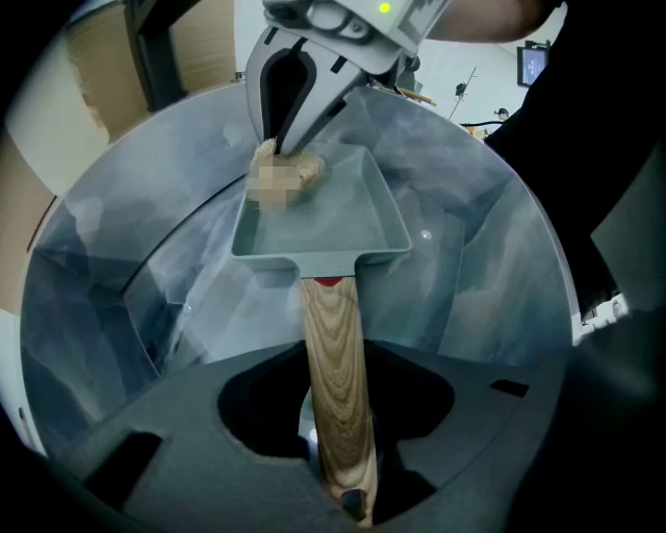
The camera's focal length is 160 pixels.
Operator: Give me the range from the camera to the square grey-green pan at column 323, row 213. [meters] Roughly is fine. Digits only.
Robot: 0.18
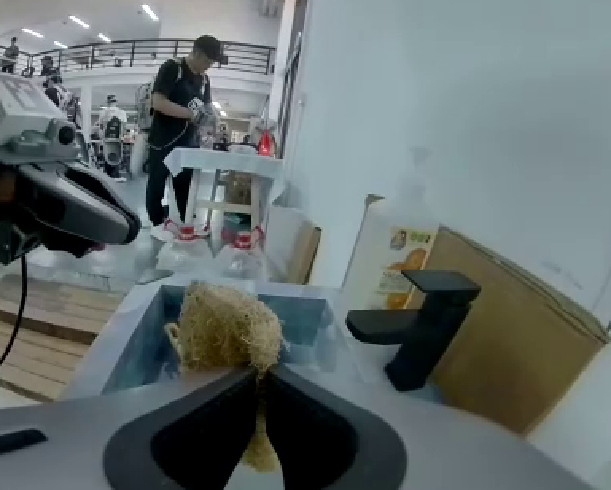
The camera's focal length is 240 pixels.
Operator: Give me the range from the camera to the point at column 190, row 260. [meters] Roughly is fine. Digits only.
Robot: 0.95
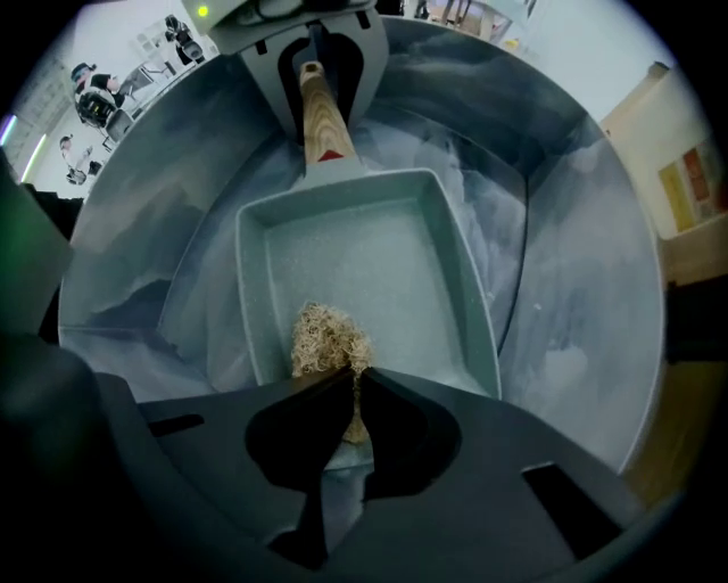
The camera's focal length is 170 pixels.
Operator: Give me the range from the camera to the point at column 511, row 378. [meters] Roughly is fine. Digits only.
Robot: 0.10
